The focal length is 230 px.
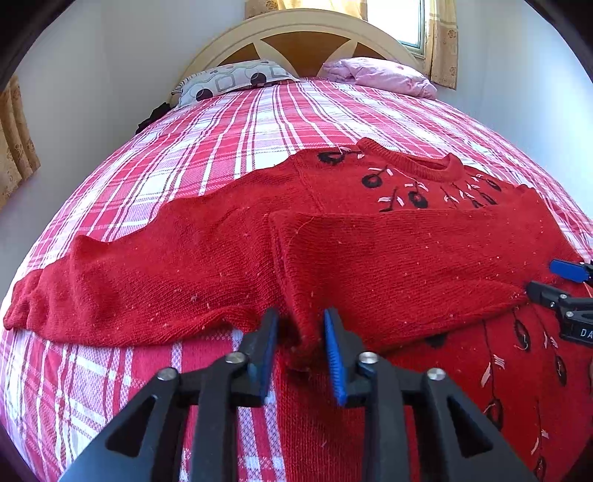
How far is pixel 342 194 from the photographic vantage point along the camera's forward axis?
0.193 m

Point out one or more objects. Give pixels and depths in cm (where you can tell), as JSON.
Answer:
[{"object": "curtained window", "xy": [403, 18]}, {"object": "bed", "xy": [230, 122], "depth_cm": 43.7}]

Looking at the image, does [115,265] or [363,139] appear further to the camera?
[363,139]

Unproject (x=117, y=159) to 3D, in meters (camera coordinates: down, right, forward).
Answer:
(-0.219, -0.417, 0.366)

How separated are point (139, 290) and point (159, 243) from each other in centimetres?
5.0

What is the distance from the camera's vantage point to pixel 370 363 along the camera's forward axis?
72mm

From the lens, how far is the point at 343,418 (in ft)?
0.282

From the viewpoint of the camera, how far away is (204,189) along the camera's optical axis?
0.227 metres

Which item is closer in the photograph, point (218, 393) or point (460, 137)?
point (218, 393)

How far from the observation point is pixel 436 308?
117 mm

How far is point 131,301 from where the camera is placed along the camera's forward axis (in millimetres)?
130

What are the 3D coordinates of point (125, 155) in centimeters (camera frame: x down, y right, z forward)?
(-22.9, -39.7, 37.3)

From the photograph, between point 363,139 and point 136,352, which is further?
point 363,139

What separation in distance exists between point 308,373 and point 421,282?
88 millimetres

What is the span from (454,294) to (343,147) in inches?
7.69

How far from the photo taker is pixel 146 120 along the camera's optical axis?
1.013 metres

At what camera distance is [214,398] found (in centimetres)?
5.5

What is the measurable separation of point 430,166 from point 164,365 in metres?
0.342
